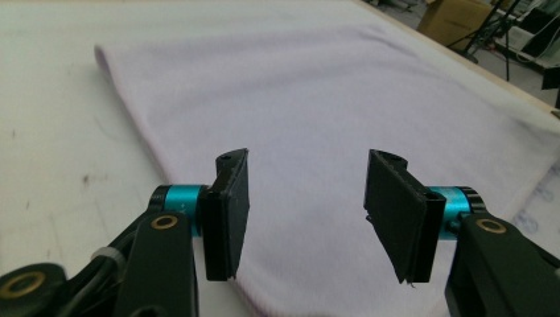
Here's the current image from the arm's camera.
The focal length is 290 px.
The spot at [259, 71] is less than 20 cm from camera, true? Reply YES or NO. NO
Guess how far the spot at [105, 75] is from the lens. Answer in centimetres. I'd say 22.5 cm.
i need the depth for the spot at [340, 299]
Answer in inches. Approximately 5.7 in.
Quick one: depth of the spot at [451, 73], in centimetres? About 39.6 cm.
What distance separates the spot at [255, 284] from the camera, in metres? It's roughly 0.140 m from the lens.
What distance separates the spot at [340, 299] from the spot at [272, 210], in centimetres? Close to 6.0 cm.
